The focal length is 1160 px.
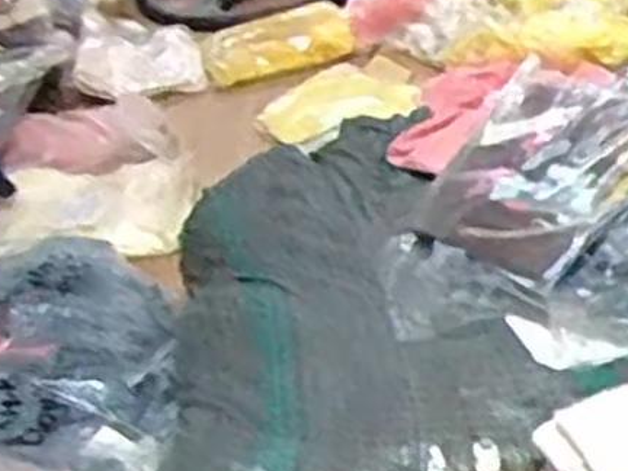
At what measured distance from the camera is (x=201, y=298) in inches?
48.35

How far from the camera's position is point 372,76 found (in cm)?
190.0

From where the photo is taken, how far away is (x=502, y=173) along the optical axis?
110.6 centimetres

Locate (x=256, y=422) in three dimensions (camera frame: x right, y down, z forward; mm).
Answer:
(-51, 168, 1037)

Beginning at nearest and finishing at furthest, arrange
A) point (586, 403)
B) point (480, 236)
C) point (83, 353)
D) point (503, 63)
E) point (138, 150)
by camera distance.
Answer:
point (586, 403), point (480, 236), point (83, 353), point (503, 63), point (138, 150)

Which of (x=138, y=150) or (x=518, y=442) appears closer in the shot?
(x=518, y=442)

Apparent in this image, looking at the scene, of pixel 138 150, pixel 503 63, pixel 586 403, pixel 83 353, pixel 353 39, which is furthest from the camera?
pixel 353 39

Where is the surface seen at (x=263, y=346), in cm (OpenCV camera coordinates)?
(-4.8, 10.8, 112.3)

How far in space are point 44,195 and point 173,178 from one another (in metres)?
0.18

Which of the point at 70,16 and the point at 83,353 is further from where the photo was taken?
the point at 70,16

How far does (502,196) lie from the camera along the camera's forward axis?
107.4 cm

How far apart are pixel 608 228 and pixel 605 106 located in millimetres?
176

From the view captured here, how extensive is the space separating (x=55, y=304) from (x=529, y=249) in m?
0.55

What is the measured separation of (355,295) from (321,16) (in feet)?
3.32

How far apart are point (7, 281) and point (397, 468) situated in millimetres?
567

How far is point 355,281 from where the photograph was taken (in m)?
1.17

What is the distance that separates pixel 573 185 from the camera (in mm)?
1037

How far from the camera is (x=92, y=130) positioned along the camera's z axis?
5.862ft

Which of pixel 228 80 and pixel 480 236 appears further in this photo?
pixel 228 80

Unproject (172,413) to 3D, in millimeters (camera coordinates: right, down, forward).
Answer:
(-146, 185, 1200)

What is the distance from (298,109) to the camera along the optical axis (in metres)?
1.83

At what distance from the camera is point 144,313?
129.7 centimetres

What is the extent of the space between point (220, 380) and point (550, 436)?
34.7 cm
